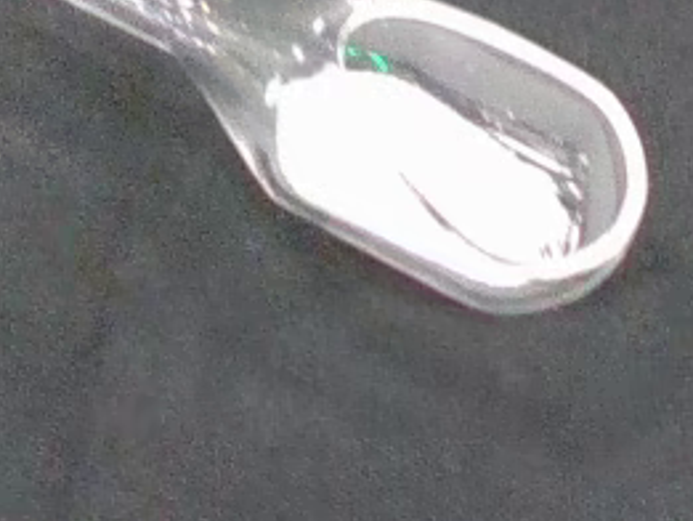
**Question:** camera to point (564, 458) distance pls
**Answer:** roughly 21.4 cm

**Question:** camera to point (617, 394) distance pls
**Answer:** roughly 21.8 cm

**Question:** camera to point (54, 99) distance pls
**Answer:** roughly 25.4 cm

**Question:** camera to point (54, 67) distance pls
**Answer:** roughly 25.8 cm

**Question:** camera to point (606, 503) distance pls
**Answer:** roughly 21.0 cm

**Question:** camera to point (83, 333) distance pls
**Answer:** roughly 23.1 cm

